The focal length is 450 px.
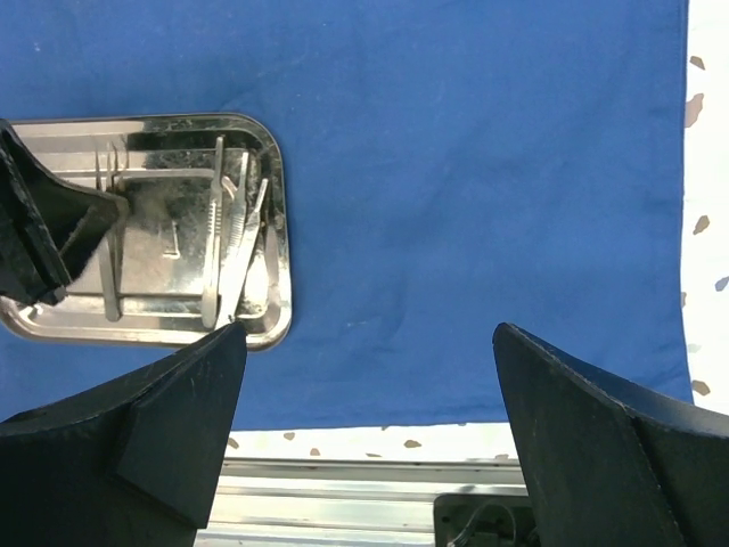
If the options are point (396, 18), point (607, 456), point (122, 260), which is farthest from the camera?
point (122, 260)

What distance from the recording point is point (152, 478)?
86 mm

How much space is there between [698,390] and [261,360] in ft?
1.002

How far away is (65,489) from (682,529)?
8.8cm

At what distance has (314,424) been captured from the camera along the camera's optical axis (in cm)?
34.1

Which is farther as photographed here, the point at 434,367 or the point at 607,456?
the point at 434,367

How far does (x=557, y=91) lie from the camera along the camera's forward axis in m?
0.261

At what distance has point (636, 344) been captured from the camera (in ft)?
0.952

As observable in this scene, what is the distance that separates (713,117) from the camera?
257 millimetres

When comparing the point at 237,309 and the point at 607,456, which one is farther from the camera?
the point at 237,309

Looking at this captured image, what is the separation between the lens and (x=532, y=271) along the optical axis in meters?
0.290

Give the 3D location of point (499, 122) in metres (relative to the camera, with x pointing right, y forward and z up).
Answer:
(0.076, 0.269, 0.095)

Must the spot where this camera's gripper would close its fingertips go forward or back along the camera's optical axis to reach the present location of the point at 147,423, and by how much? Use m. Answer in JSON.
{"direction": "back", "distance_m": 0.065}

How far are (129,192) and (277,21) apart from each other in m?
0.157

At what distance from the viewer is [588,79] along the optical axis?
257 millimetres

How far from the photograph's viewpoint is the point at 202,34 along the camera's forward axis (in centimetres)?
28.2

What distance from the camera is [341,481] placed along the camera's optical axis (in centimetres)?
35.9

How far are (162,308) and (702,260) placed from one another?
37.2cm

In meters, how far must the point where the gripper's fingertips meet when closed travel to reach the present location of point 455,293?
0.162

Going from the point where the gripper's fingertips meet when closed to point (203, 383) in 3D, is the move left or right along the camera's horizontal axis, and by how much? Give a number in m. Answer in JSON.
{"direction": "left", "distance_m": 0.041}

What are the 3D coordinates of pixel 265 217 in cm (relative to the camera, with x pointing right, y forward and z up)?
(-7.3, 30.5, 4.3)

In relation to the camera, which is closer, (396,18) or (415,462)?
(396,18)

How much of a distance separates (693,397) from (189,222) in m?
0.364

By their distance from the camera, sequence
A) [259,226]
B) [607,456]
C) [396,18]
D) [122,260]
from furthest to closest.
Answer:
[122,260] → [259,226] → [396,18] → [607,456]

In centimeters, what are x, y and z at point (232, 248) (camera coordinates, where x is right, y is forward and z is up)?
(-9.9, 31.5, 2.2)

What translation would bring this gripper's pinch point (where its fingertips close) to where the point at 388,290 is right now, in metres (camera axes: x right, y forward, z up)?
(0.012, 0.157, 0.012)

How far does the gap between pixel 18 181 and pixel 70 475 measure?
0.213 meters
